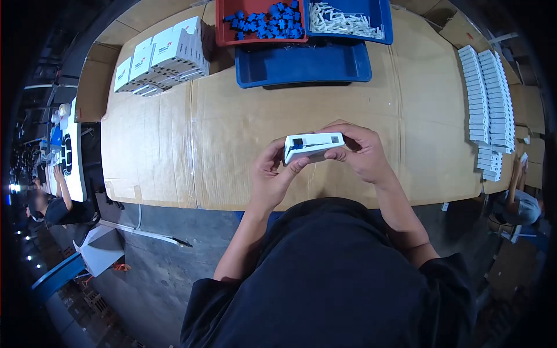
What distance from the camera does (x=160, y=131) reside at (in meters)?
0.470

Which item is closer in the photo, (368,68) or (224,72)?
(368,68)

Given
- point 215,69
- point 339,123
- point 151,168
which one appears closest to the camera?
point 339,123

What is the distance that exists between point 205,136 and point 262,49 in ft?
0.976

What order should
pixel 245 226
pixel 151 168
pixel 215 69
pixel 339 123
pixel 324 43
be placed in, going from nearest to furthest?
pixel 339 123, pixel 245 226, pixel 324 43, pixel 215 69, pixel 151 168

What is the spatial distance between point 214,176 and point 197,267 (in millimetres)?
1421

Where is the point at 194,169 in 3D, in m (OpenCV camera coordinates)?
(-0.267, -0.027, 0.490)

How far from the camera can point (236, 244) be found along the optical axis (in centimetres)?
35.2

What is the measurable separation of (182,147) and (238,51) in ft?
1.061

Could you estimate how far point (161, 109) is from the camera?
458mm

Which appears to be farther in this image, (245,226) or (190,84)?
(190,84)

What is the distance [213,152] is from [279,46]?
1.167 ft

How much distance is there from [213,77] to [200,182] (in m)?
0.317

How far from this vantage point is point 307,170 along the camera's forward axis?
0.472 meters

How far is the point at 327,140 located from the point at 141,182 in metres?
0.648

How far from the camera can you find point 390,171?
274 mm

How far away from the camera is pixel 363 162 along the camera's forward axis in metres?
0.256

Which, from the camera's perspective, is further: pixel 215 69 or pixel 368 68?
pixel 215 69

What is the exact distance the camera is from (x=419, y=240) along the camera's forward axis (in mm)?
310

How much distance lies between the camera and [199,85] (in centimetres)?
43.9

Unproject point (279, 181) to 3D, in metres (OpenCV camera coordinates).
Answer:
(-0.006, 0.005, 0.288)

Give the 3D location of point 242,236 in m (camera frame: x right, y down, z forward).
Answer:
(-0.083, 0.116, 0.343)

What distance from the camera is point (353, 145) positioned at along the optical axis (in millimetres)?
311
